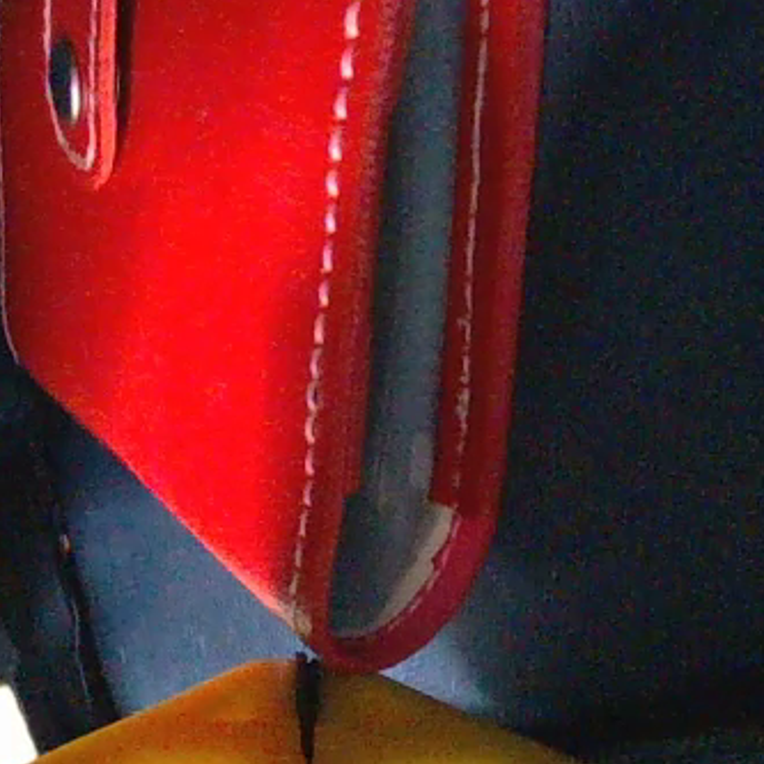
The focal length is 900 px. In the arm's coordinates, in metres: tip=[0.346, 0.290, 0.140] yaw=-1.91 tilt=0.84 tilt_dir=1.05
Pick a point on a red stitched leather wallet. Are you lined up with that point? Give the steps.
Red stitched leather wallet: at (342, 421)
Going straight down, the gripper lands at: (372, 675)
Error right in the picture ≈ 0.000 m
Error up in the picture ≈ 0.031 m
Picture right, in the arm's axes = (cos(yaw), sin(yaw)) = (cos(-1.91), sin(-1.91)) = (-0.333, -0.943)
Picture up, in the arm's axes = (-sin(yaw), cos(yaw)) = (0.943, -0.333)
Move = error right × picture right + error up × picture up = 0.000 × (-0.333, -0.943) + 0.031 × (0.943, -0.333) = (0.029, -0.010) m
Goal = tip + move = (0.346, 0.290) + (0.029, -0.010) = (0.375, 0.280) m
Distance to move = √(0.029² + (-0.010)²) = 0.031 m
Lined up (within 0.02 m)? 0.031 ≥ 0.02, so no
